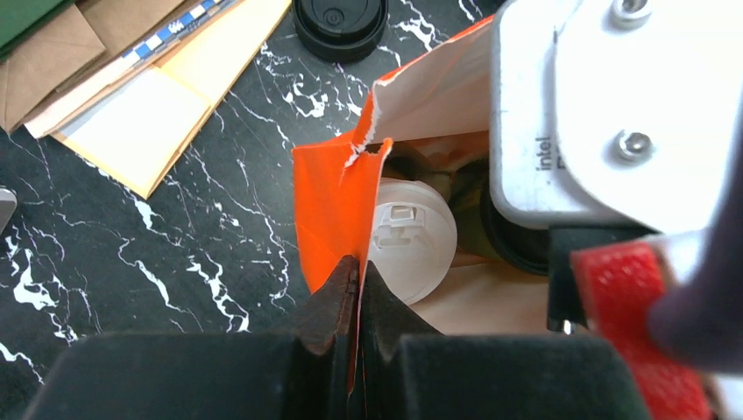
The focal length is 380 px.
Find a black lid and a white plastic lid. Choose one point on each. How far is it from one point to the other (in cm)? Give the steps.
Black lid: at (339, 25), depth: about 33.3 cm
White plastic lid: at (413, 229), depth: about 20.0 cm
Gap across the image: about 18.1 cm
Depth gap = 33.3 - 20.0 = 13.3 cm
Distance = sqrt(gap across the image^2 + depth gap^2) = sqrt(18.1^2 + 13.3^2) = 22.5 cm
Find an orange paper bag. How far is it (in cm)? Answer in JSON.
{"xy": [331, 175], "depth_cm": 15.7}
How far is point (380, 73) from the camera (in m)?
0.376
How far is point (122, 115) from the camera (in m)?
0.347
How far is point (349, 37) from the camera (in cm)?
33.9
